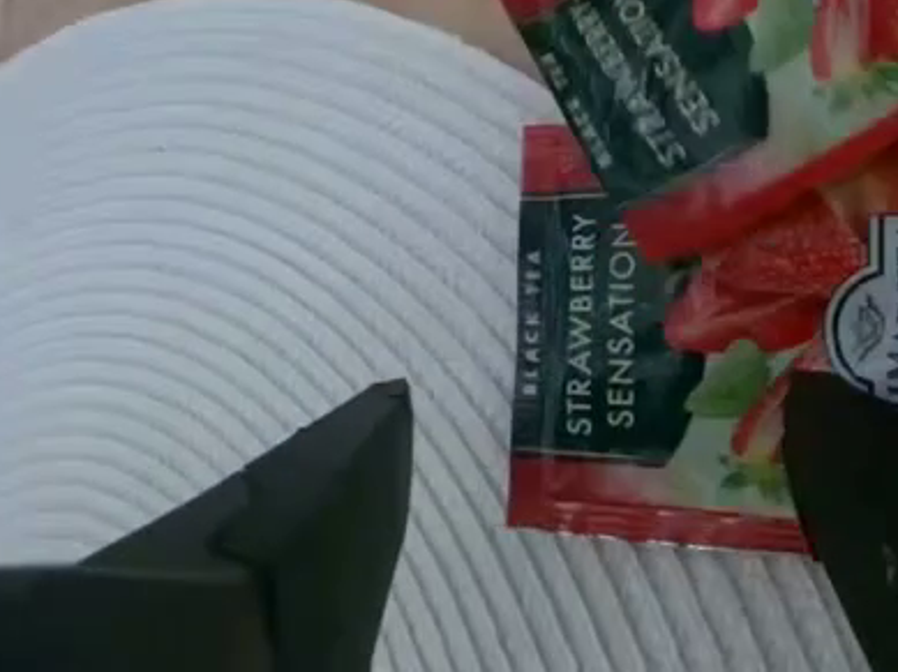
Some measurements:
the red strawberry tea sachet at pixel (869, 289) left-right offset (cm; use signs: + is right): +4
